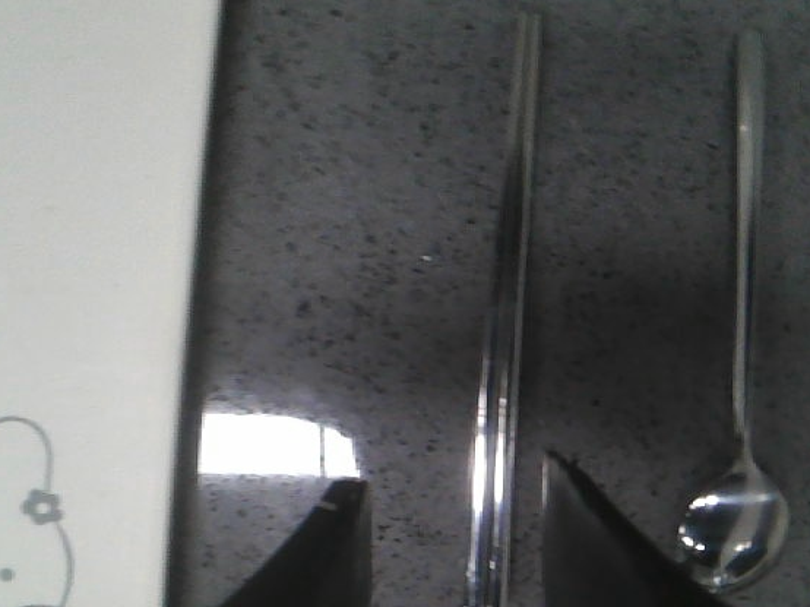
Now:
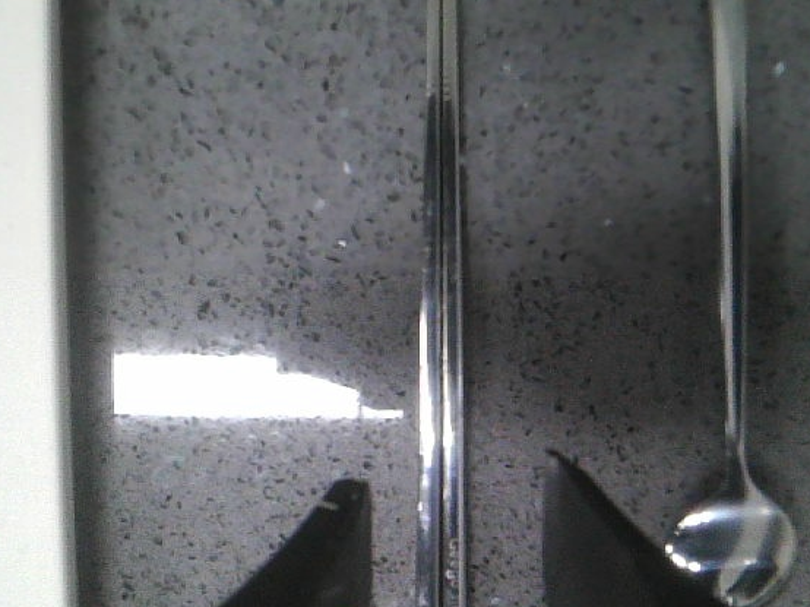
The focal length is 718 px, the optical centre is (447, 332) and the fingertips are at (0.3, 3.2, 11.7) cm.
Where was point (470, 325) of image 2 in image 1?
[527, 329]
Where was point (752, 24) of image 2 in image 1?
[768, 99]
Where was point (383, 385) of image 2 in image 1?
[449, 378]
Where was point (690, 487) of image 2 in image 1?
[700, 473]
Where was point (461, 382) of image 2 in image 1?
[517, 377]
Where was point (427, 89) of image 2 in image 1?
[507, 136]
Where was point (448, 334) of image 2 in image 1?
[507, 336]
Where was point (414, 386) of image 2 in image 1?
[476, 380]
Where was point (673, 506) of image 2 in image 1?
[685, 489]
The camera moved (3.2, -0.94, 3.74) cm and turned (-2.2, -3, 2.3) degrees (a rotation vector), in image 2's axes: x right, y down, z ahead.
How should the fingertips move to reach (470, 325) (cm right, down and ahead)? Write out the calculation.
Match in image 1: (527, 329)
Lens distortion: small
With the camera's turn undone = (527, 329) rotated by (2.2, 3, -2.3) degrees = (565, 297)
Disparity in x = 565 - 470 = 95 px
Pixels from centre = 565 - 447 = 118 px
Depth = (focal length · move right - pixels from centre · move ahead) / disparity = (718 · 3.2 - 118 · 3.74) / 95 = (2297.6 - 441.32) / 95 = 1856.28 / 95 = 19.5 cm
Right of the camera = (x - centre x) · depth / focal length = (470 - 447) · 19.5 / 718 = 0.6 cm
Down from the camera = (y - centre y) · depth / focal length = (325 - 332) · 19.5 / 718 = -0.2 cm
From the fingertips = (right, down, depth) - fingertips = (0.6, -0.2, 19.5) - (0.3, 3.2, 11.7) = (0.3, -3.4, 7.8) cm
Between the fingers? no
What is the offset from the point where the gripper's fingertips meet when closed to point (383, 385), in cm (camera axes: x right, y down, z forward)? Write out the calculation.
Match in image 1: (449, 378)
Lens distortion: small
With the camera's turn undone = (449, 378) rotated by (2.2, 3, -2.3) degrees = (488, 350)
Disparity in x = 488 - 383 = 105 px
Pixels from centre = 488 - 447 = 41 px
Depth = (focal length · move right - pixels from centre · move ahead) / disparity = (718 · 3.2 - 41 · 3.74) / 105 = (2297.6 - 153.34) / 105 = 2144.26 / 105 = 20.4 cm
Right of the camera = (x - centre x) · depth / focal length = (383 - 447) · 20.4 / 718 = -1.8 cm
Down from the camera = (y - centre y) · depth / focal length = (385 - 332) · 20.4 / 718 = 1.5 cm
From the fingertips = (right, down, depth) - fingertips = (-1.8, 1.5, 20.4) - (0.3, 3.2, 11.7) = (-2.1, -1.7, 8.7) cm
Between the fingers? no
